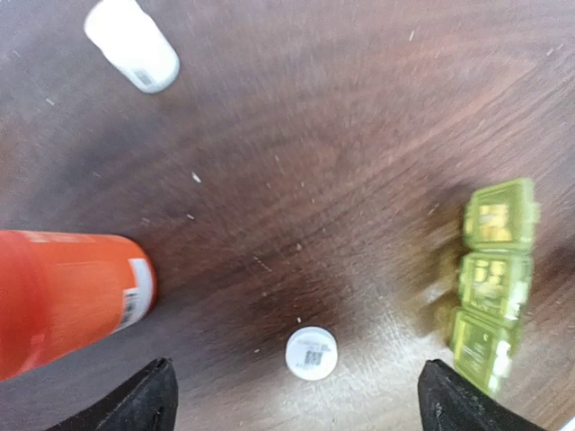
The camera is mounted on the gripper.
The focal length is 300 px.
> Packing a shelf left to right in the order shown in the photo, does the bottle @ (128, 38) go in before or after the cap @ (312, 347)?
Before.
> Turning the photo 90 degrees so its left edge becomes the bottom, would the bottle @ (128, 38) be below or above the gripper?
Below.
